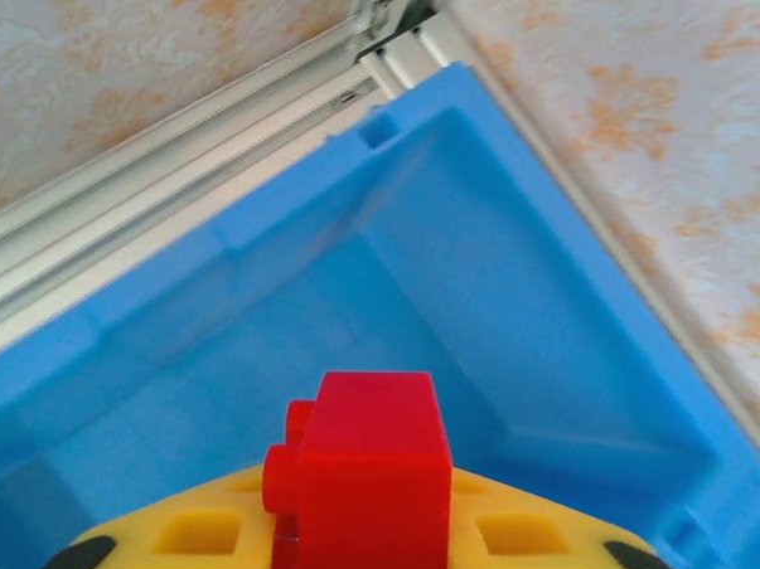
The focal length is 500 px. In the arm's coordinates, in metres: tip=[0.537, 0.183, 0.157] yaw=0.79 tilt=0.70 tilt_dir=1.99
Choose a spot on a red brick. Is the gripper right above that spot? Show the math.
Red brick: at (363, 453)
Going straight down, the gripper lands at: (356, 486)
Gap right in the image ≈ -0.008 m
Gap up in the image ≈ 0.010 m
Image right, in the arm's axes = (cos(yaw), sin(yaw)) = (cos(0.79), sin(0.79)) = (0.704, 0.710)
Image up, in the arm's axes = (-sin(yaw), cos(yaw)) = (-0.710, 0.704)
Move = gap right × image right + gap up × image up = -0.008 × (0.704, 0.710) + 0.010 × (-0.710, 0.704) = (-0.013, 0.001) m
New position = tip + move = (0.537, 0.183) + (-0.013, 0.001) = (0.524, 0.184) m
Distance to move = √((-0.013)² + 0.001²) = 0.013 m
Lined up (within 0.02 m)? 0.013 < 0.02, so yes
